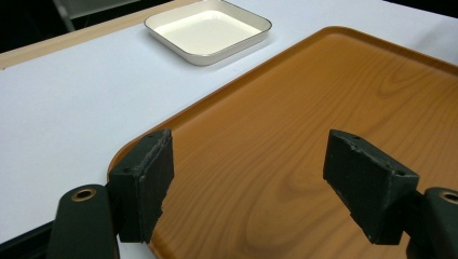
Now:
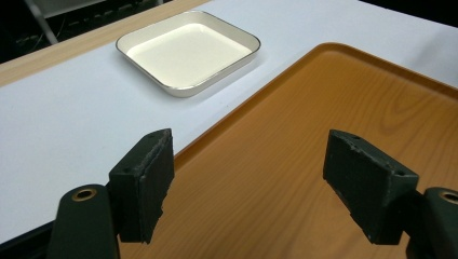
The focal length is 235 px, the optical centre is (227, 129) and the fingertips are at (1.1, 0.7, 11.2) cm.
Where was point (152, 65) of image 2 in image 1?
[175, 40]
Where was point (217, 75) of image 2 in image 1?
[232, 47]
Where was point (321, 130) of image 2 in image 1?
[321, 94]
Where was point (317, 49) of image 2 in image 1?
[322, 31]
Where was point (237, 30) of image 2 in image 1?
[250, 15]
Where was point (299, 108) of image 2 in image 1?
[304, 76]
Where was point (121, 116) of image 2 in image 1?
[148, 77]
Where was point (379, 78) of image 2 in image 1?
[380, 55]
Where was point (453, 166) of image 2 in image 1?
[441, 124]
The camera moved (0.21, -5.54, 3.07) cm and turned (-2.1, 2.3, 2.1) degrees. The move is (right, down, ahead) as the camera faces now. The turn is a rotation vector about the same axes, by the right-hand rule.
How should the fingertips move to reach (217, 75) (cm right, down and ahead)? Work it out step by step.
In image 1: (232, 47)
Lens distortion: small
With the camera's turn undone = (232, 47) rotated by (2.1, -2.3, -2.1) degrees = (219, 37)
Shift in y = 37 - 75 = -38 px
Pixels from centre = 37 - 129 = -92 px
Depth = (focal length × move down - pixels from centre × move ahead) / shift = (235 × (-5.54) - (-92) × 3.07) / (-38) = (-1301.9 - (-282.44)) / (-38) = -1019.46 / (-38) = 26.8 cm
Right of the camera = (x - centre x) × depth / focal length = (217 - 227) × 26.8 / 235 = -1.1 cm
Down from the camera = (y - centre y) × depth / focal length = (75 - 129) × 26.8 / 235 = -6.2 cm
From the fingertips = (right, down, depth) - fingertips = (-1.1, -6.2, 26.8) - (1.1, 0.7, 11.2) = (-2.2, -6.9, 15.6) cm
Between the fingers? no
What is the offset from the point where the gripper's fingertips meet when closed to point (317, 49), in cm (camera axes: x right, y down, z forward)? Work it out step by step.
In image 1: (322, 31)
Lens distortion: small
With the camera's turn undone = (322, 31) rotated by (2.1, -2.3, -2.1) degrees = (309, 19)
Shift in y = 19 - 49 = -30 px
Pixels from centre = 19 - 129 = -110 px
Depth = (focal length × move down - pixels from centre × move ahead) / shift = (235 × (-5.54) - (-110) × 3.07) / (-30) = (-1301.9 - (-337.7)) / (-30) = -964.2 / (-30) = 32.1 cm
Right of the camera = (x - centre x) × depth / focal length = (317 - 227) × 32.1 / 235 = 12.3 cm
Down from the camera = (y - centre y) × depth / focal length = (49 - 129) × 32.1 / 235 = -10.9 cm
From the fingertips = (right, down, depth) - fingertips = (12.3, -10.9, 32.1) - (1.1, 0.7, 11.2) = (11.2, -11.6, 20.9) cm
Between the fingers? no
